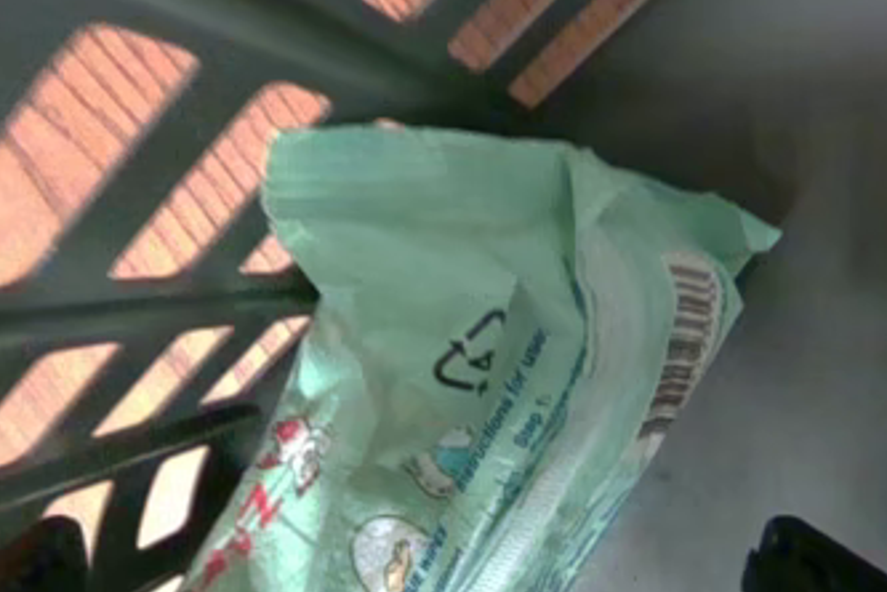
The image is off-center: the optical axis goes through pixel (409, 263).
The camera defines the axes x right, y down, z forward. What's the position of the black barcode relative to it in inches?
[1.5, 0.4, 4.5]
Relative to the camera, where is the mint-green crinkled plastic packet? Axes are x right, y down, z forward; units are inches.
[0.5, 0.0, 3.7]
